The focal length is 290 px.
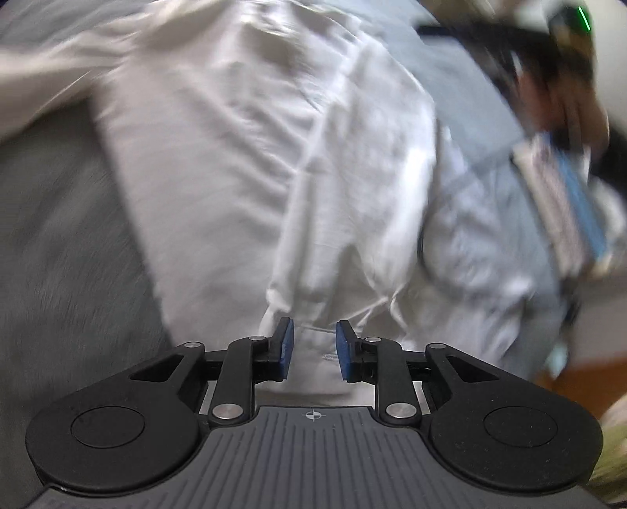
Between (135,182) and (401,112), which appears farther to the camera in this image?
(401,112)

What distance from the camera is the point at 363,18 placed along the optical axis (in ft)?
1.062

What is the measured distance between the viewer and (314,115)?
0.669ft

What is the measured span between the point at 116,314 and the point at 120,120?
124 millimetres

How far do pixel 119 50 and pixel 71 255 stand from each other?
0.158 metres

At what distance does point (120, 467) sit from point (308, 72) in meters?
0.279

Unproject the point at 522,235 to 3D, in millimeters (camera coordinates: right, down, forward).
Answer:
(290, -35, 330)

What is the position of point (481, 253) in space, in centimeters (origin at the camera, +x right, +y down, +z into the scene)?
(17.2, -0.8, 26.5)

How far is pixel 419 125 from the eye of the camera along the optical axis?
26.2 centimetres

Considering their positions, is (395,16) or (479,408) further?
(395,16)

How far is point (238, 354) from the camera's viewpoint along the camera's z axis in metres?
0.087

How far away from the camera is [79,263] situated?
0.406 ft

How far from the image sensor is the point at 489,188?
12.15 inches

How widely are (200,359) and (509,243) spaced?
0.356m

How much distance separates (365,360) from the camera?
0.095 metres

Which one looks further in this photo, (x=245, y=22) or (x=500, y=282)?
(x=500, y=282)

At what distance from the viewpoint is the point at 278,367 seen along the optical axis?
3.56 inches

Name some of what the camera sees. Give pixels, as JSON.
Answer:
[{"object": "white shirt", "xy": [243, 165]}, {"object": "grey bedcover", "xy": [58, 243]}]
